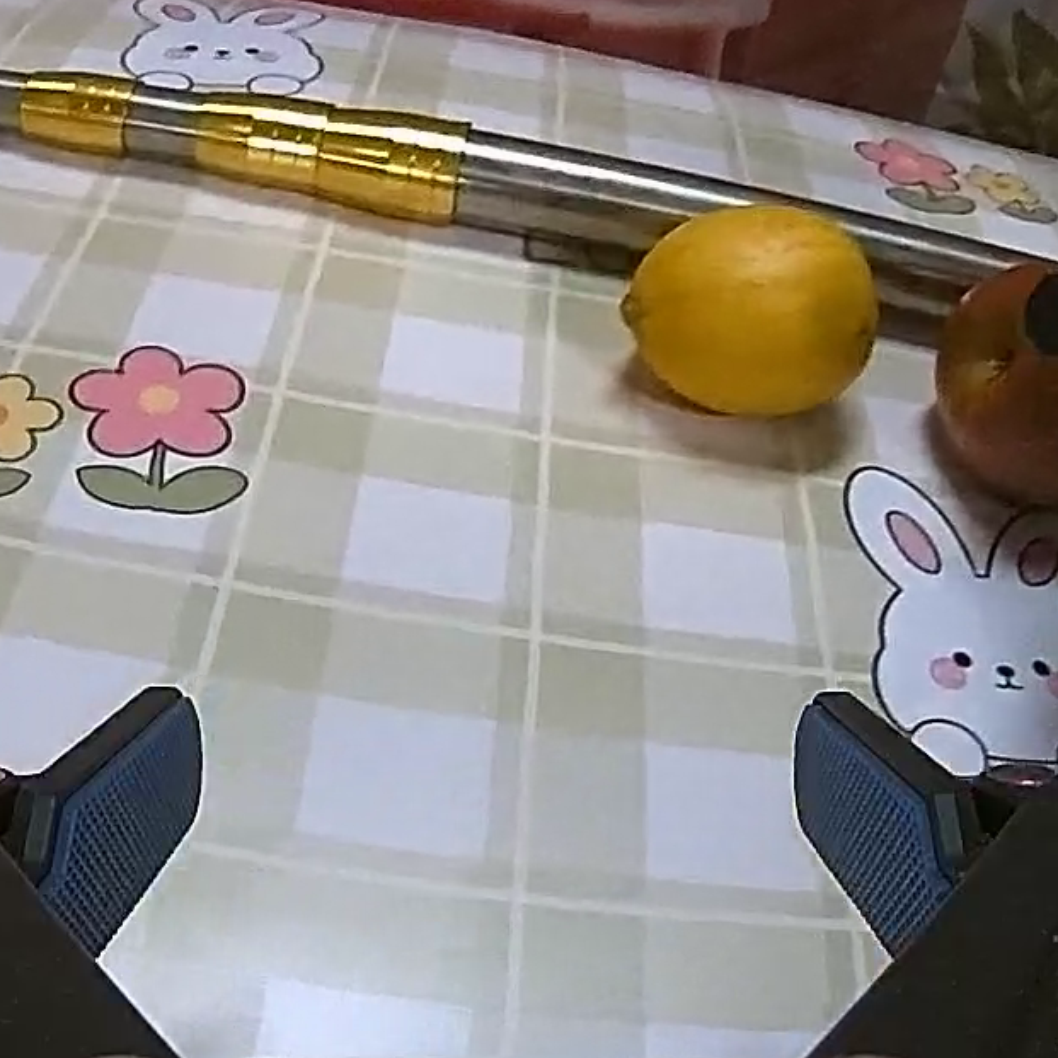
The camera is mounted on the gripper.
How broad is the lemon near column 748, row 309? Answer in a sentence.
For the lemon near column 748, row 309, the width is 0.063 metres.
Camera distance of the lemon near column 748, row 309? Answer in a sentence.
The camera sees the lemon near column 748, row 309 at a depth of 0.297 metres.
